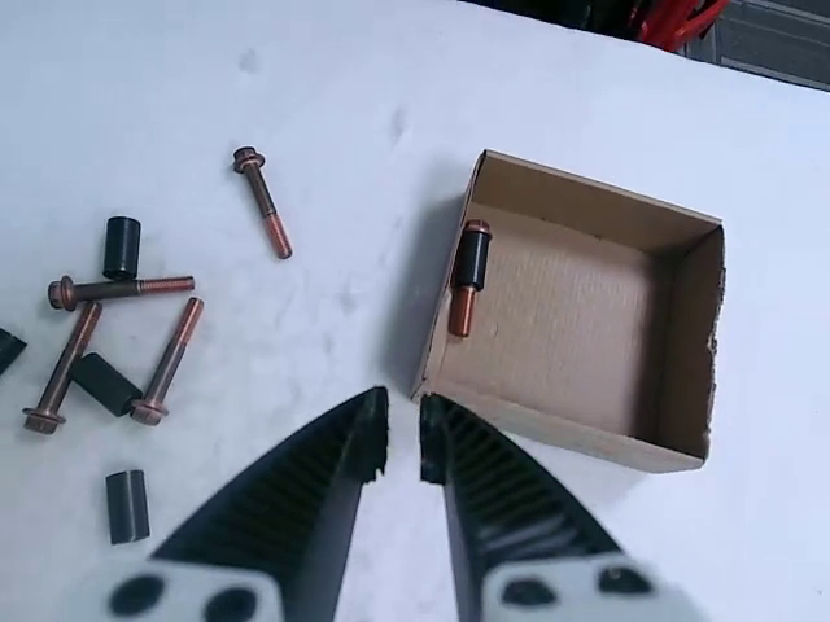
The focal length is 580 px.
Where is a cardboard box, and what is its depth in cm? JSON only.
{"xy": [558, 420], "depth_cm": 29.4}
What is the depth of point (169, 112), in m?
0.375
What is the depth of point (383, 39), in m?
0.416
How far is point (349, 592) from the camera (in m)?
0.301
